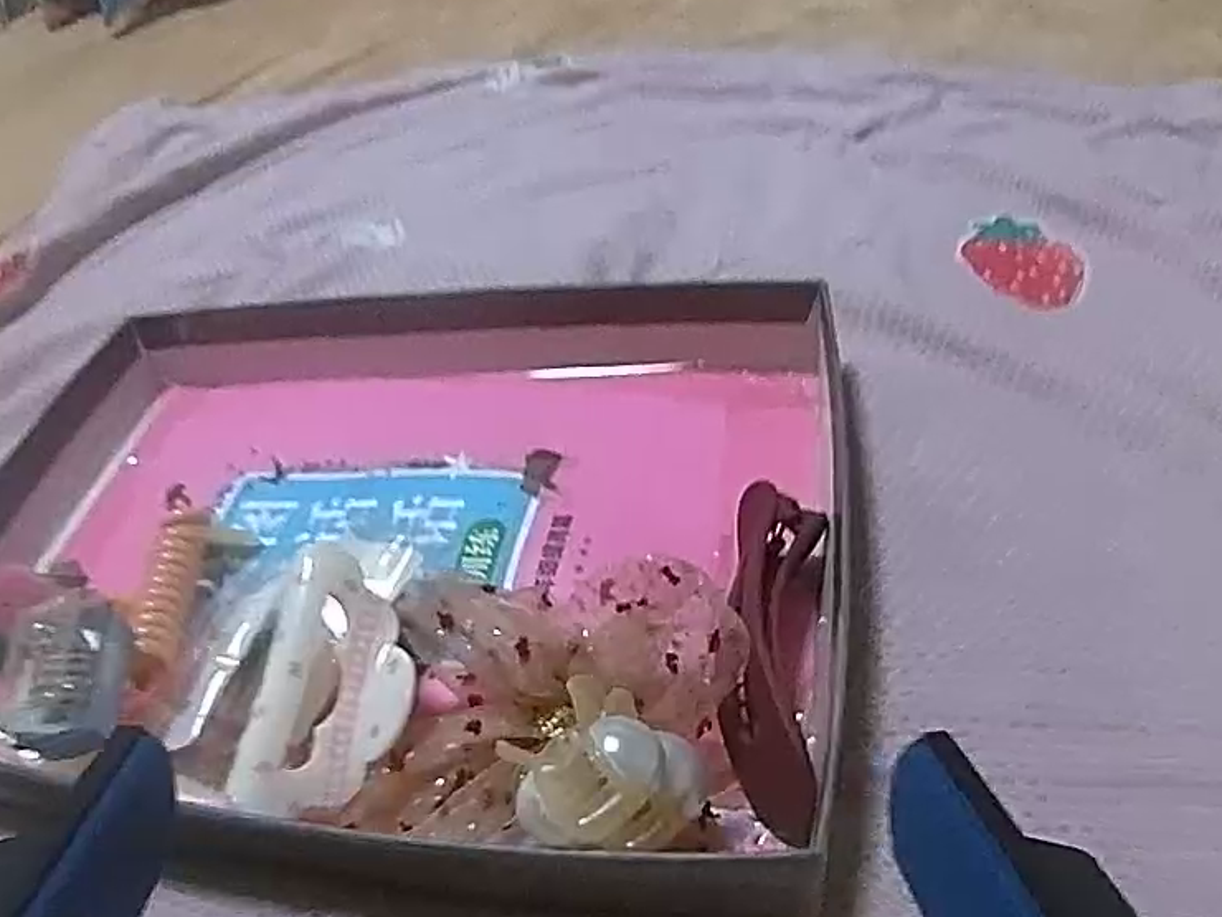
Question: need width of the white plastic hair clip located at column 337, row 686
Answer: 3.8cm.

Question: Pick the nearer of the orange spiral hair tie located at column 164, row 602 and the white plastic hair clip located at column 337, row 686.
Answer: The white plastic hair clip.

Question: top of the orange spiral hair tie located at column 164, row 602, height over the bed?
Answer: 2.6cm.

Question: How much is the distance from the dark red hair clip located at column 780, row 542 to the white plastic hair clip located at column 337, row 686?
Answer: 12.7cm.

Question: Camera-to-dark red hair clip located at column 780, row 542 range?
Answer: 28.0cm.

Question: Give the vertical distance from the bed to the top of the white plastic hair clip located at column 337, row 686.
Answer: 4.7cm.

